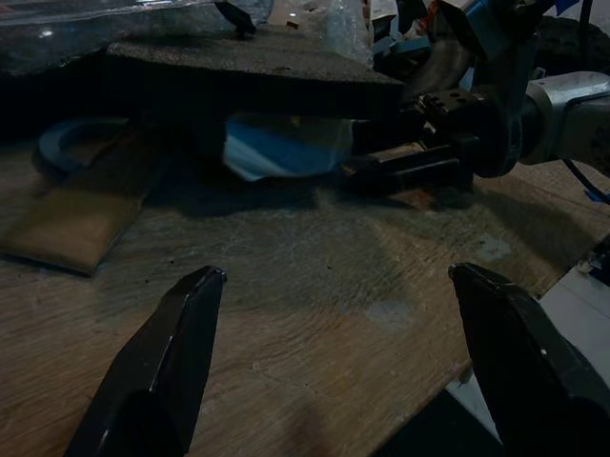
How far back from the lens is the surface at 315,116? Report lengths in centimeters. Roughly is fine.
18 centimeters

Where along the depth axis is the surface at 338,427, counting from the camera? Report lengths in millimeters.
125 millimeters

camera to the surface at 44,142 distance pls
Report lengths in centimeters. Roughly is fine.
20 centimeters

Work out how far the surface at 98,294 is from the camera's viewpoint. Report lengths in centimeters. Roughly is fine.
14 centimeters

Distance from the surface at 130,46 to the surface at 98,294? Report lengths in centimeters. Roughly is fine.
11 centimeters

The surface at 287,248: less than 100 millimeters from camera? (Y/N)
N

